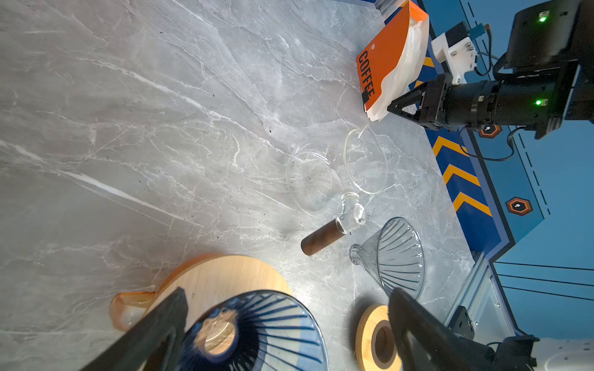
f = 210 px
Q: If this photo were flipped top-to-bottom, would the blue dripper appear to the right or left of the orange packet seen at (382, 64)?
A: Left
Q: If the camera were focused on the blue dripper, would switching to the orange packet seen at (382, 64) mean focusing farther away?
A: Yes
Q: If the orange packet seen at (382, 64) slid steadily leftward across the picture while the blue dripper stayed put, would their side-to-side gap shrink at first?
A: Yes
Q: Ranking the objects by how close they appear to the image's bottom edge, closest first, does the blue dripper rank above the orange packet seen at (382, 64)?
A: Yes
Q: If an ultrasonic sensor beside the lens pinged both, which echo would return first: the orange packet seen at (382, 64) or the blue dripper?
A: The blue dripper
